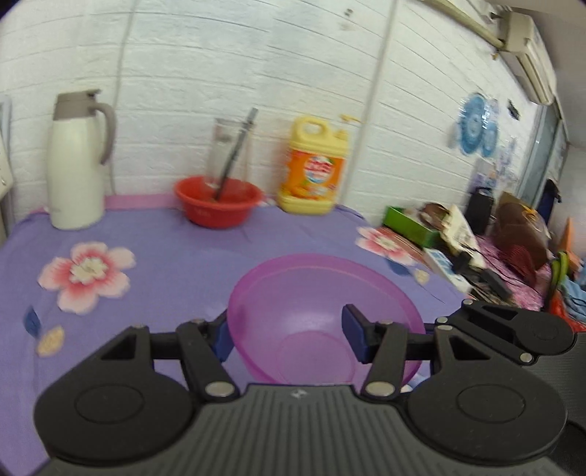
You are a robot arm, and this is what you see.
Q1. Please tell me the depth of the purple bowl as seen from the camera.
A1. about 0.170m

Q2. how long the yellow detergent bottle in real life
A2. about 0.235m

